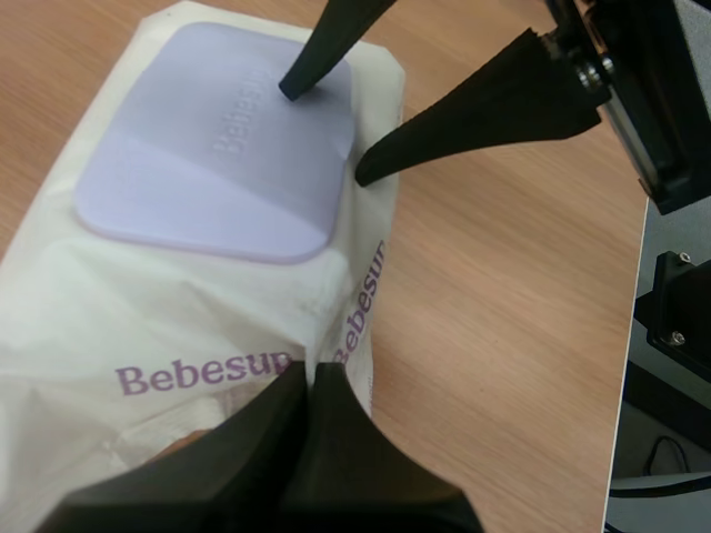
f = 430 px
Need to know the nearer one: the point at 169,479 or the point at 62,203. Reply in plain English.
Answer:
In this photo, of the point at 169,479 and the point at 62,203, the one closer to the camera is the point at 169,479.
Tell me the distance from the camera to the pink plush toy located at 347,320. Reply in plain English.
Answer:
The camera can't see the pink plush toy from here.
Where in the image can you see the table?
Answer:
511,334
